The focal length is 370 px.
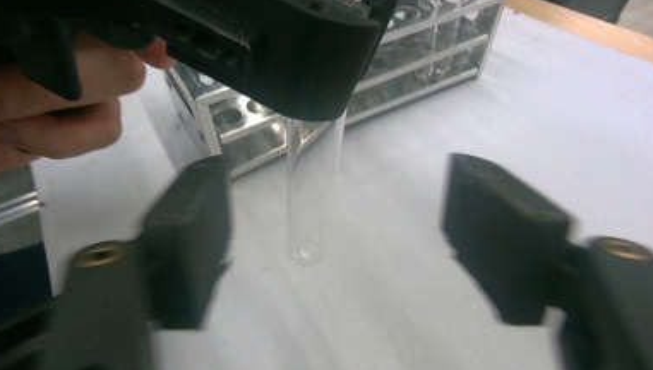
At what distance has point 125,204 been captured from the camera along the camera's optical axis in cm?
23.8

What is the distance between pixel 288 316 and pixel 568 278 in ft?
0.46

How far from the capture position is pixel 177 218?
0.235 ft

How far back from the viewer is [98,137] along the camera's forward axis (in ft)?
0.44

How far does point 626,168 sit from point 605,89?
9.8 centimetres

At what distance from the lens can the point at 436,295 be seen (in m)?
0.19

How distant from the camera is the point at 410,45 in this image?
28.0 centimetres

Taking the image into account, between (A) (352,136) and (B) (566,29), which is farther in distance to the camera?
(B) (566,29)

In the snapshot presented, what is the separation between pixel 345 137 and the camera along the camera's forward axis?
10.94 inches

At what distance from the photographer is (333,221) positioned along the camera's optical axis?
0.743 feet

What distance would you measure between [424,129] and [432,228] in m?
0.09

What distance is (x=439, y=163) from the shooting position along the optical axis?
26.0 cm

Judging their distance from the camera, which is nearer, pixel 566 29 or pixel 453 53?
pixel 453 53

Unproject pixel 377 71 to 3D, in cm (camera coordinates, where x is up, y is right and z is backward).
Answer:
(8.0, 3.6, -26.4)

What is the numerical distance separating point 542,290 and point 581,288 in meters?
0.01

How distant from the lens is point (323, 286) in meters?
0.20

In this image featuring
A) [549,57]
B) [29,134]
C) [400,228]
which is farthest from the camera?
[549,57]

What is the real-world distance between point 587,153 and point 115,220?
321mm

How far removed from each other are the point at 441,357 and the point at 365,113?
17.0cm

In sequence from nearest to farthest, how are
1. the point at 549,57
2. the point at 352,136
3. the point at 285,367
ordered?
the point at 285,367 → the point at 352,136 → the point at 549,57

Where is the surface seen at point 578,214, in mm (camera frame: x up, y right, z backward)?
(-18, 151, -229)

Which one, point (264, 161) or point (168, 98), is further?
point (168, 98)

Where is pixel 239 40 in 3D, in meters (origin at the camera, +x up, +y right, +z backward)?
(0.024, -0.014, -0.060)
